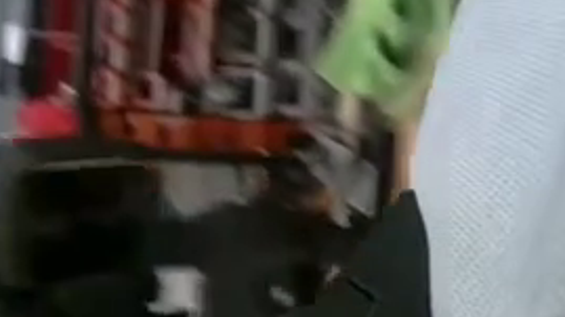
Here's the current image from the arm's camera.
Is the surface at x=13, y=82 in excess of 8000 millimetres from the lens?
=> no
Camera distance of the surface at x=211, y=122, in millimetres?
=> 2525 millimetres
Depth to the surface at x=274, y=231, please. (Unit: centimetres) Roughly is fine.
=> 63 centimetres
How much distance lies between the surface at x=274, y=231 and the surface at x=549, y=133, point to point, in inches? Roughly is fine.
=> 22 inches
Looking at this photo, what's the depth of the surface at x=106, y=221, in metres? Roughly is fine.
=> 0.27 metres
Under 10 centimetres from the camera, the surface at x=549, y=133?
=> yes
